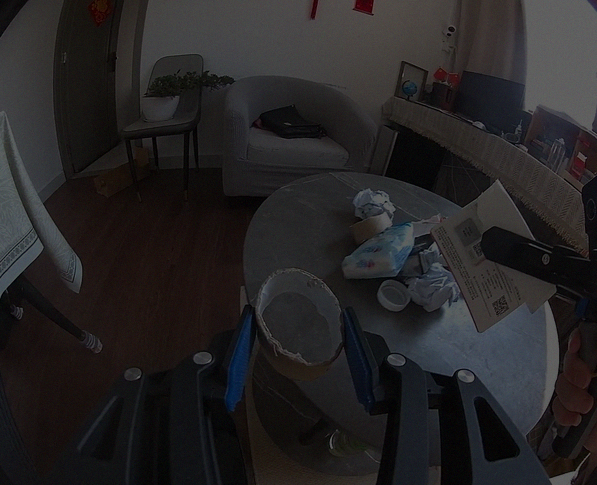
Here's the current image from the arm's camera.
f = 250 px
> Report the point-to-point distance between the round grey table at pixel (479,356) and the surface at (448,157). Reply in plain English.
My estimate is 70.3 in.
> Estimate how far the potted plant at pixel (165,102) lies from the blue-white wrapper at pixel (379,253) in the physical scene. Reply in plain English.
approx 51.5 in
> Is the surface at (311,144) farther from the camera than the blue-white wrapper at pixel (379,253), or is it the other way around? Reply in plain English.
I'd go with the surface at (311,144).
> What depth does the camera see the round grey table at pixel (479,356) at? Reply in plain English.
Roughly 6.5 in.
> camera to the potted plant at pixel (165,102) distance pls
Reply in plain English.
Its depth is about 38.4 in.
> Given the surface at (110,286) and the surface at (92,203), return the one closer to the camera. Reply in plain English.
Pretty sure it's the surface at (110,286).
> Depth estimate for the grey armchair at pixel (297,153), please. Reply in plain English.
40.9 in.
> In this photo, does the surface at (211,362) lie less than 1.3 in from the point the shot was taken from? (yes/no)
no
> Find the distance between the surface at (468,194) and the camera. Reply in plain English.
Approximately 53.1 in.
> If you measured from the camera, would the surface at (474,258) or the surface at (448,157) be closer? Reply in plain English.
The surface at (474,258).
